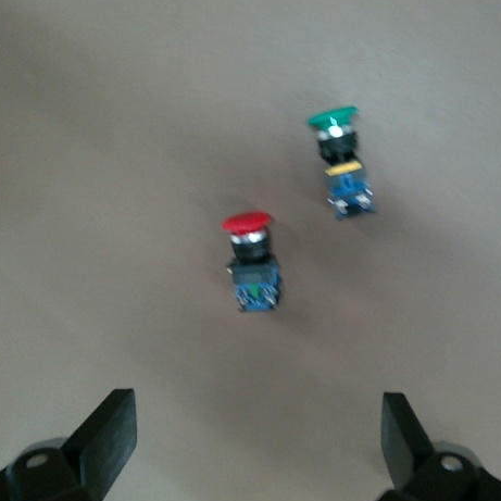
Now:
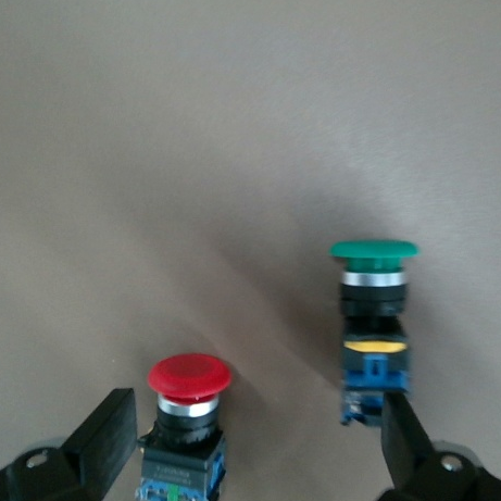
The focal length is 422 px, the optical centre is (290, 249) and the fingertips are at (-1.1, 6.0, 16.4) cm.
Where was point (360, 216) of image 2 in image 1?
[321, 99]
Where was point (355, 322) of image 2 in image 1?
[332, 161]
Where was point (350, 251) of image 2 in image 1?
[316, 119]
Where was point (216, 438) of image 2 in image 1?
[270, 256]
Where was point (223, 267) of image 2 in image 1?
[247, 155]
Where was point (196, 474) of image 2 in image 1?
[263, 273]
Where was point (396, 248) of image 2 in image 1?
[344, 111]
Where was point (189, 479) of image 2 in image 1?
[260, 277]
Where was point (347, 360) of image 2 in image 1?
[330, 182]
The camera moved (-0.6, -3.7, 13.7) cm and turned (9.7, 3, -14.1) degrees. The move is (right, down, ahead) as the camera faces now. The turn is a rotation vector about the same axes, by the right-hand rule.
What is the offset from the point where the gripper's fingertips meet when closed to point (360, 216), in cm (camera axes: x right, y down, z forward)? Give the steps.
Same point in image 1: (321, 99)
Lens distortion: small
Without the rotation = (321, 99) rotated by (-9.7, -3, 14.1) degrees = (324, 184)
Disparity in x = 324 - 360 = -36 px
Pixels from centre = 324 - 290 = 34 px
Depth = (focal length · move right - pixels from centre · move ahead) / disparity = (422 · (-0.6) - 34 · 13.7) / (-36) = (-253.2 - 465.8) / (-36) = -719 / (-36) = 20.0 cm
Right of the camera = (x - centre x) · depth / focal length = (360 - 290) · 20.0 / 422 = 3.3 cm
Down from the camera = (y - centre y) · depth / focal length = (216 - 249) · 20.0 / 422 = -1.6 cm
From the fingertips = (right, down, depth) - fingertips = (3.3, -1.6, 20.0) - (-1.1, 6.0, 16.4) = (4.4, -7.6, 3.6) cm
Is that point where the fingertips would close? no
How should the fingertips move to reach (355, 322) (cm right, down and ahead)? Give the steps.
Same point in image 1: (332, 161)
Lens distortion: small
Without the rotation = (332, 161) rotated by (-9.7, -3, 14.1) degrees = (320, 243)
Disparity in y = 243 - 322 = -79 px
Pixels from centre = 243 - 249 = -6 px
Depth = (focal length · move down - pixels from centre · move ahead) / disparity = (422 · (-3.7) - (-6) · 13.7) / (-79) = (-1561.4 - (-82.2)) / (-79) = -1479.2 / (-79) = 18.7 cm
Right of the camera = (x - centre x) · depth / focal length = (355 - 290) · 18.7 / 422 = 2.9 cm
Down from the camera = (y - centre y) · depth / focal length = (322 - 249) · 18.7 / 422 = 3.2 cm
From the fingertips = (right, down, depth) - fingertips = (2.9, 3.2, 18.7) - (-1.1, 6.0, 16.4) = (4.0, -2.8, 2.3) cm
Is that point where the fingertips would close? no
